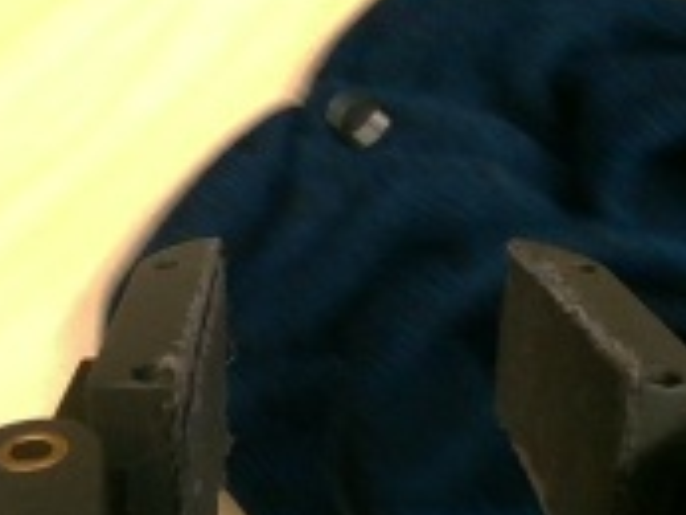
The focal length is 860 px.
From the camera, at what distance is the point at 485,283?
7.14 inches

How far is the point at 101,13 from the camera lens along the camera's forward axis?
0.23 m

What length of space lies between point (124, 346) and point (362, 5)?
0.605 ft

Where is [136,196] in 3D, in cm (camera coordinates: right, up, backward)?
(-5.1, 1.5, -20.8)

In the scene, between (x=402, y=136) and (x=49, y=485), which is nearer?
(x=49, y=485)

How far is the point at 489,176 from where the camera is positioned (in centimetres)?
19.6

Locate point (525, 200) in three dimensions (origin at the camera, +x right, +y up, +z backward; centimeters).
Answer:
(4.0, 1.3, -19.4)

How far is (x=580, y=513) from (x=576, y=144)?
0.14 meters

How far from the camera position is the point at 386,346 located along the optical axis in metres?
0.18

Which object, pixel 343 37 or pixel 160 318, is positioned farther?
pixel 343 37

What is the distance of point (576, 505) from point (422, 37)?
16.0 centimetres

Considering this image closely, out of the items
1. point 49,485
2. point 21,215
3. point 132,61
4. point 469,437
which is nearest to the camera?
point 49,485

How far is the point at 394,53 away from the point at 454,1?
2.1 cm

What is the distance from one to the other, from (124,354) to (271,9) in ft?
0.59

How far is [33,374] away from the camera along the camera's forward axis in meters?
0.19

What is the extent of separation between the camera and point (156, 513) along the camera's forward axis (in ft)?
0.24

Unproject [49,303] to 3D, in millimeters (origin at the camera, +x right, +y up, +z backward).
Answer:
(-68, -10, -194)

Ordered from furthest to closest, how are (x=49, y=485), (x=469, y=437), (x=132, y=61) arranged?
(x=132, y=61) > (x=469, y=437) > (x=49, y=485)

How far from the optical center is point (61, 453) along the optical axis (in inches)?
2.71

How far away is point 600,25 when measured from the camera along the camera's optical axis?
0.710ft

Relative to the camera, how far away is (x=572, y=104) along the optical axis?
0.21 m

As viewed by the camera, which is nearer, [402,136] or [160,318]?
[160,318]

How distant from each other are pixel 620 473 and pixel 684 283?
126 millimetres
